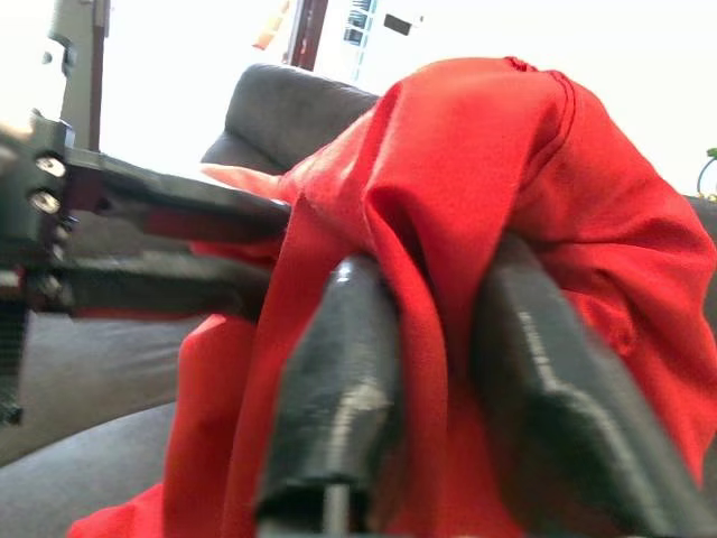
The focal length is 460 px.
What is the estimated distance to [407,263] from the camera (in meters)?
0.07

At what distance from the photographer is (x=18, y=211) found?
10.8 cm

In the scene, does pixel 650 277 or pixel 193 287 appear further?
pixel 193 287

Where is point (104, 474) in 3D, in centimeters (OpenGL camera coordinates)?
(-28.1, -23.6, -49.8)

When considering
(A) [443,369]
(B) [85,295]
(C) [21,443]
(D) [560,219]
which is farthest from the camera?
(C) [21,443]

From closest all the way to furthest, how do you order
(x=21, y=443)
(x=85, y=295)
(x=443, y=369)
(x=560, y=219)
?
1. (x=443, y=369)
2. (x=560, y=219)
3. (x=85, y=295)
4. (x=21, y=443)

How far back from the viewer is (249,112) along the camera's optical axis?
3.002 ft

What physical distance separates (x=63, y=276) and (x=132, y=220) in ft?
0.09

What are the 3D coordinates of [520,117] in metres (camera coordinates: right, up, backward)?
(0.027, 0.024, -0.075)

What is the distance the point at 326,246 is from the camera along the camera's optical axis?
9.4 centimetres

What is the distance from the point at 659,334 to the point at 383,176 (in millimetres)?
70

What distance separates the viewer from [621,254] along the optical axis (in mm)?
92

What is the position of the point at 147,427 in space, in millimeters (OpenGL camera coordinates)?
(-268, -210, -570)

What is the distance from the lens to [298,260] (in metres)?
0.10

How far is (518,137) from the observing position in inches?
2.92

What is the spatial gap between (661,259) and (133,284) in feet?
0.43

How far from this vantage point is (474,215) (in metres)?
0.07

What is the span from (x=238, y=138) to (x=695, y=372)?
95.2 cm

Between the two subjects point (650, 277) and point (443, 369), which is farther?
point (650, 277)

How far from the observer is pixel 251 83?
90.9 cm

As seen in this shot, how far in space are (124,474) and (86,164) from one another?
19.65 inches
